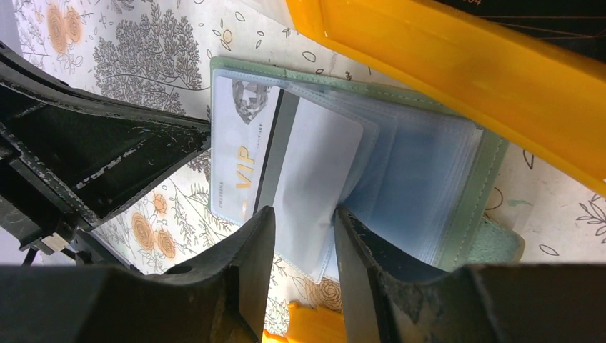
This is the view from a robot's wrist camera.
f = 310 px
Tell me which of the point at (204, 229) and the point at (549, 206) is more distant from the lens. Format: JSON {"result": "point at (204, 229)"}
Tell me which of the point at (404, 258) and the point at (487, 259) is more distant from the lens. Format: JSON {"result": "point at (487, 259)"}
Tell me which of the point at (522, 240) and the point at (544, 146) is more distant from the lens. Format: JSON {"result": "point at (522, 240)"}
Tell me if the point at (221, 299) is beyond 9.7cm from the camera. Format: JSON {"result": false}
If you stretched a string from the point at (522, 240) straight to the point at (549, 206), how long would it be in centimetres? Format: JSON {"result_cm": 1.6}
